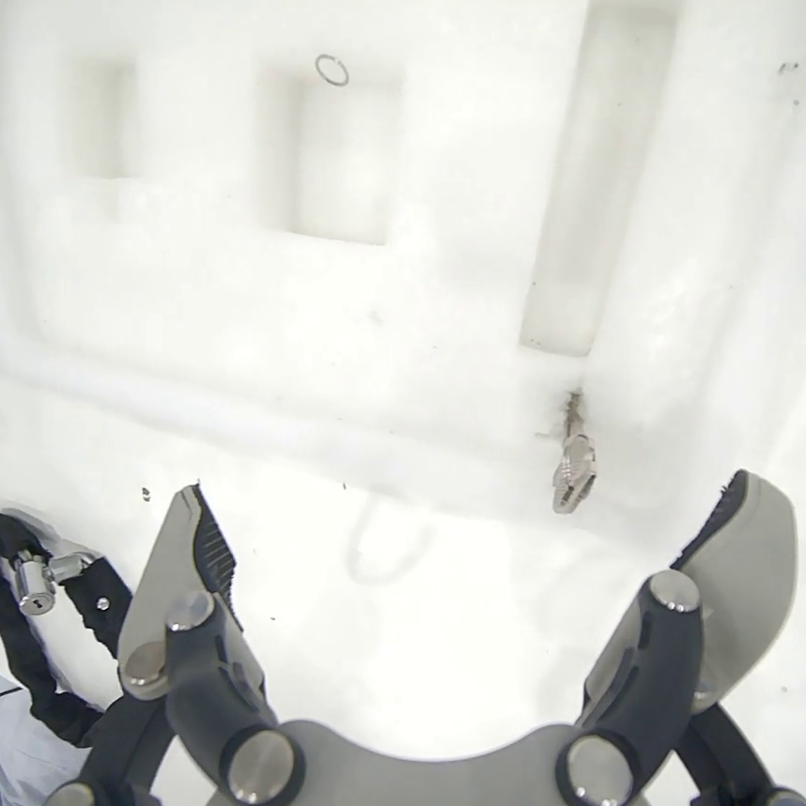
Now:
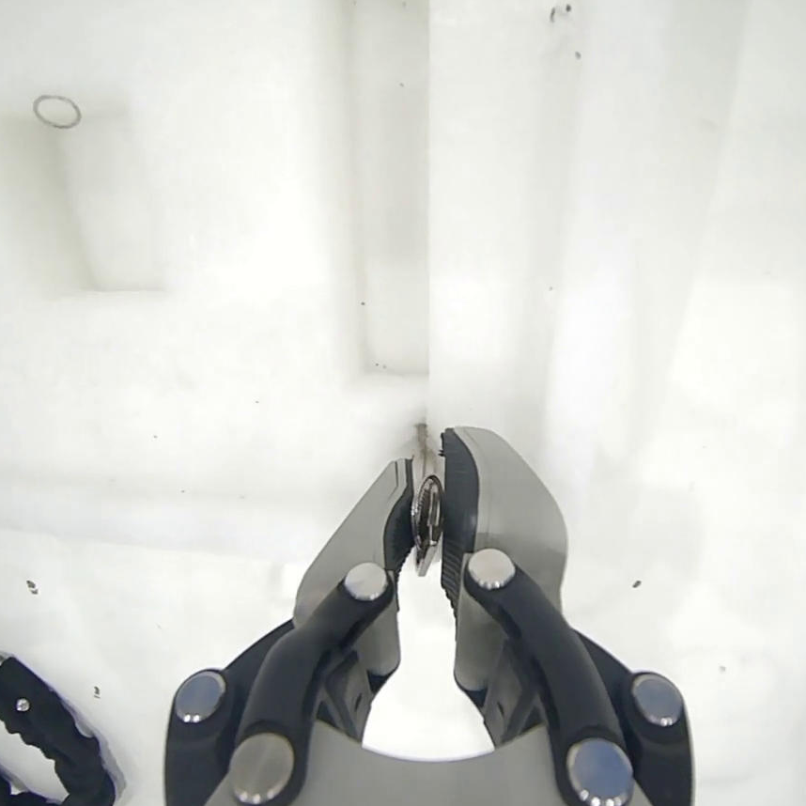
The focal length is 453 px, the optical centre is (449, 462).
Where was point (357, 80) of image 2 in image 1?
[599, 92]
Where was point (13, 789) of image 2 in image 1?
[58, 688]
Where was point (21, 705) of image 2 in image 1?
[101, 603]
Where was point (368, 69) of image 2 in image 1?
[612, 84]
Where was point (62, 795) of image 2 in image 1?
[108, 699]
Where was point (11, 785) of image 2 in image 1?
[57, 684]
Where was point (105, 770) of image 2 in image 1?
hidden
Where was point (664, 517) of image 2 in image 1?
hidden
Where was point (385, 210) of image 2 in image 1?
[595, 204]
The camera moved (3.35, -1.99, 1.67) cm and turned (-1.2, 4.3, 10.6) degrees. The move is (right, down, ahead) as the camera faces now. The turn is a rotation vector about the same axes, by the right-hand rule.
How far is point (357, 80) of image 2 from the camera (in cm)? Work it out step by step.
Match in image 1: (599, 92)
Lens distortion: too large to triangulate
Depth ≈ 9.8 cm
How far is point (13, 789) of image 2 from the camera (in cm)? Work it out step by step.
Match in image 1: (58, 688)
Lens distortion: too large to triangulate
Depth ≈ 35.5 cm
